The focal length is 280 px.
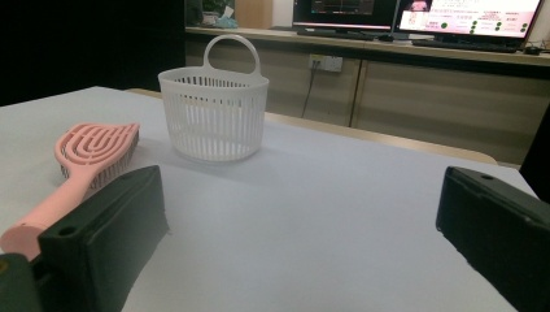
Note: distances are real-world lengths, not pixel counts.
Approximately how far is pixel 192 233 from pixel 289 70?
1.410 metres

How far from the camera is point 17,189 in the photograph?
27.8cm

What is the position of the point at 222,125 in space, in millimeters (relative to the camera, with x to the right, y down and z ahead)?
(-59, -35, 324)

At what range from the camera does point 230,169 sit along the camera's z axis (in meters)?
0.336

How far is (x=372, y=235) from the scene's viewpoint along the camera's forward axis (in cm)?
24.5

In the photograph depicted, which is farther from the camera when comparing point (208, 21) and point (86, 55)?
point (208, 21)

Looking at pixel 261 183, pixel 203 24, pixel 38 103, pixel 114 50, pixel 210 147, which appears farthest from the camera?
pixel 203 24

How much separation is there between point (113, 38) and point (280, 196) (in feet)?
4.100

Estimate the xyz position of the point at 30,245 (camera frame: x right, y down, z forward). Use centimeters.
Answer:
(-16.3, 5.9, 18.7)

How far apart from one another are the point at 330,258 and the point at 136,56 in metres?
1.422

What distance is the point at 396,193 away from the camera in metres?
0.307

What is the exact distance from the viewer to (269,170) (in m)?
0.338

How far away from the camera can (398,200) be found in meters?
0.294

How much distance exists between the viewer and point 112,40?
1.181 meters

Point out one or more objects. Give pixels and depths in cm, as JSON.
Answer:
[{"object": "hairbrush", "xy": [83, 161], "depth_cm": 27.8}]

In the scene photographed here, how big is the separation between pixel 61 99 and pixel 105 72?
2.435ft

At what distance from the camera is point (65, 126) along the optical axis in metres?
0.425

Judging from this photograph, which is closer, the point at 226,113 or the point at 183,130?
the point at 226,113
